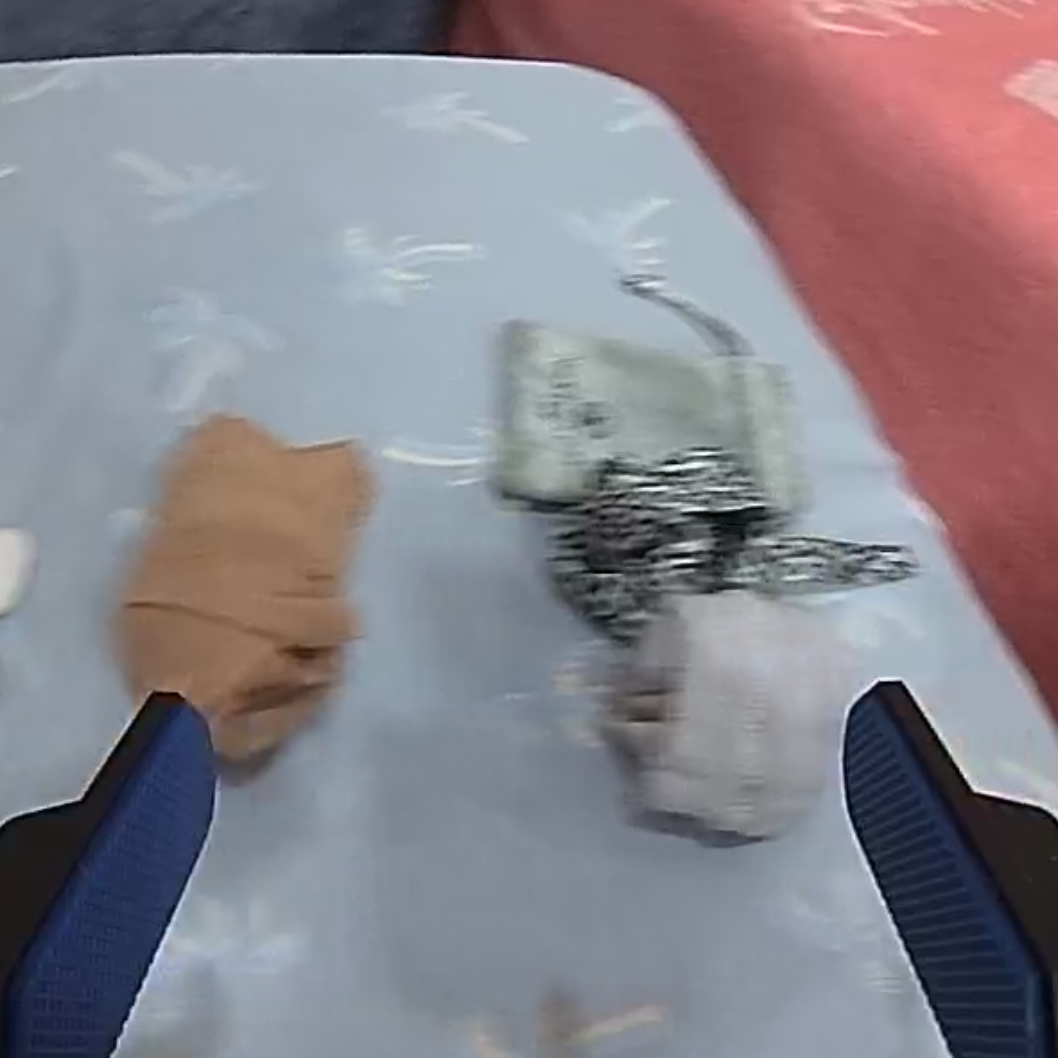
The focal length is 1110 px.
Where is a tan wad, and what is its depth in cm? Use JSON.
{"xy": [250, 598], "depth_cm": 24.0}
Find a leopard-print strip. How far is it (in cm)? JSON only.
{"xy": [689, 544], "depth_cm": 29.8}
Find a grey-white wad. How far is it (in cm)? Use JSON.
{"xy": [725, 714], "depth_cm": 25.0}
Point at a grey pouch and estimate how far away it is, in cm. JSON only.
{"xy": [617, 409], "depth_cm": 35.8}
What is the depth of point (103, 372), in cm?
31.7
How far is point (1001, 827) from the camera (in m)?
0.087
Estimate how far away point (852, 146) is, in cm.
50.2
